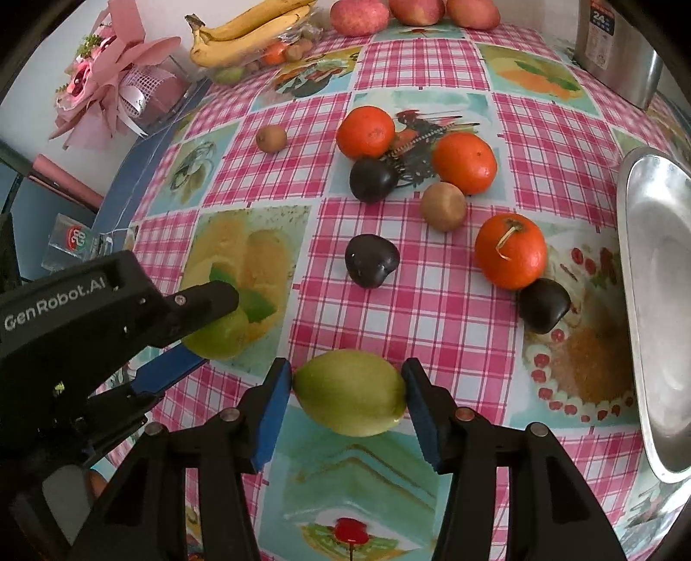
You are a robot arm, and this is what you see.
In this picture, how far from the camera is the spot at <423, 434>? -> 7.8cm
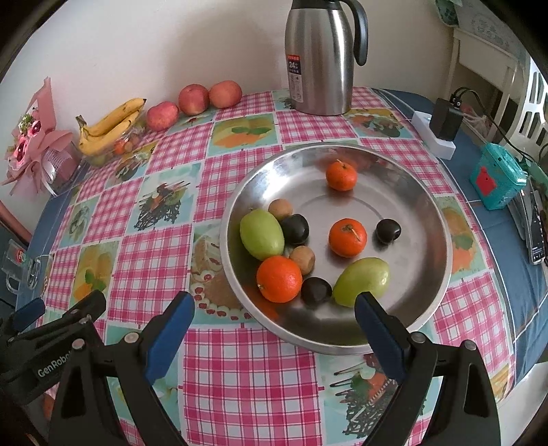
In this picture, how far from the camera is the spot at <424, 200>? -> 18.9cm
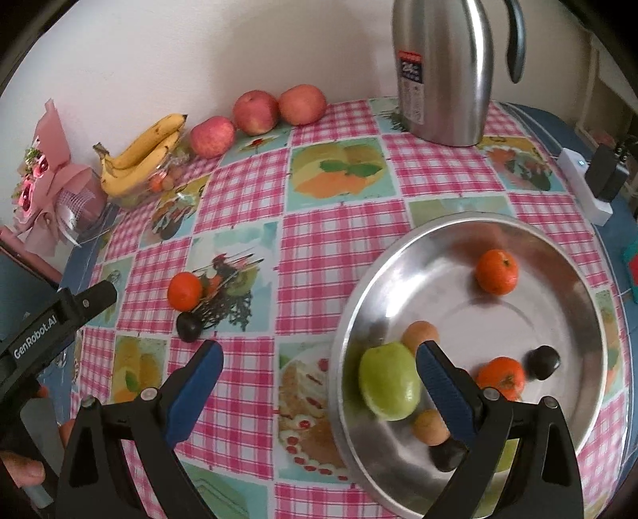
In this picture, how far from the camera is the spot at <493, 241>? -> 16.2cm
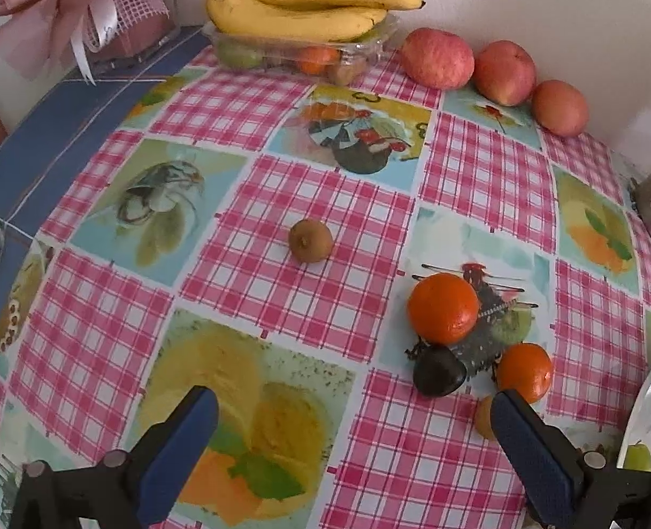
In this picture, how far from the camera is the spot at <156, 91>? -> 28.6cm
